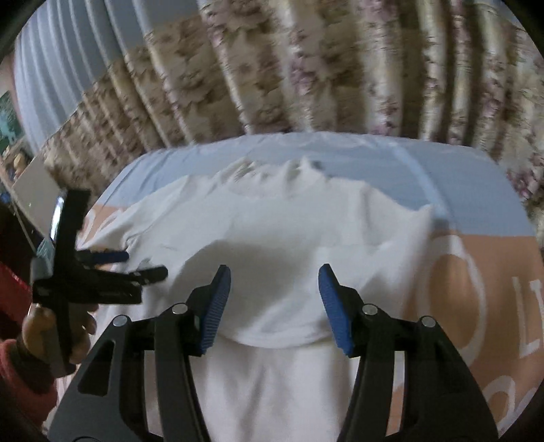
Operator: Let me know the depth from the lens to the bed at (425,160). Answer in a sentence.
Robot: The depth is 27.4 cm.
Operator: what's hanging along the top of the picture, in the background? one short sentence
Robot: those are curtains with a floral pattern.
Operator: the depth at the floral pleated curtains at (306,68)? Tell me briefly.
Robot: Somewhere near 39.8 cm.
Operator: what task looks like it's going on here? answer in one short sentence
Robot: the grippers seem to be handling or folding a white piece of clothing.
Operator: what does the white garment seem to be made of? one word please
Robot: fabric
